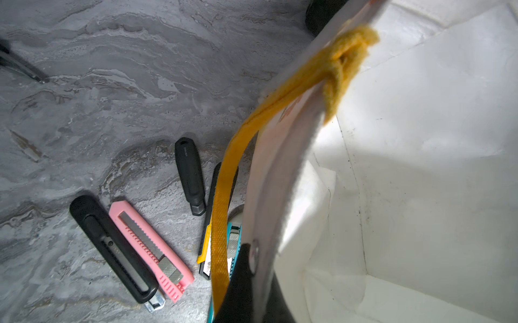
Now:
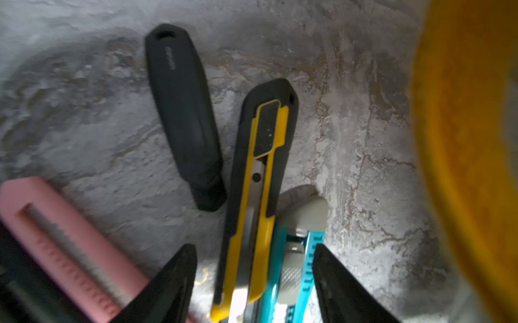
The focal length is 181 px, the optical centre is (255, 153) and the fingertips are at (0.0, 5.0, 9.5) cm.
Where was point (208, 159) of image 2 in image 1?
[199, 192]
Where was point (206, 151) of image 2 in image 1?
[198, 189]
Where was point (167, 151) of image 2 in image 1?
[180, 189]
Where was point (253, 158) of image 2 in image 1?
[217, 192]
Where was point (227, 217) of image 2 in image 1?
[206, 218]
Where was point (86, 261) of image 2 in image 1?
[145, 236]
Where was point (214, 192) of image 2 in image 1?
[200, 207]
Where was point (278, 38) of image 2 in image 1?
[232, 138]
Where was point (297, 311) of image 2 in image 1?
[235, 261]
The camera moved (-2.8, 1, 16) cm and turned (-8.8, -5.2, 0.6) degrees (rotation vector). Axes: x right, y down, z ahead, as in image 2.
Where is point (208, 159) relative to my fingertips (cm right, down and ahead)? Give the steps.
In image 1: (199, 192)
Lens distortion: small, but non-square pixels can throw off triangulation
Depth: about 10.6 cm
Right of the camera = (x - centre x) * depth / focal length = (208 - 255) * 10.6 / 181 = -2.8 cm
Down from the camera = (y - centre y) * depth / focal length = (159 - 153) * 10.6 / 181 = 0.4 cm
From the fingertips = (right, down, depth) - fingertips = (-2.8, 0.4, 10.6) - (0.0, 5.0, 9.5) = (-2.8, -4.6, 1.1) cm
Is that point where the fingertips would close? no
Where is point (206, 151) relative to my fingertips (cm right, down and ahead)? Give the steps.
In image 1: (198, 189)
Lens distortion: small, but non-square pixels can throw off triangulation
Depth: about 10.6 cm
Right of the camera = (x - centre x) * depth / focal length = (206 - 255) * 10.6 / 181 = -2.9 cm
Down from the camera = (y - centre y) * depth / focal length = (151 - 153) * 10.6 / 181 = -0.1 cm
From the fingertips = (right, down, depth) - fingertips = (-2.9, -0.1, 10.6) - (0.0, 5.0, 9.5) = (-2.9, -5.1, 1.1) cm
Is that point where the fingertips would close? no
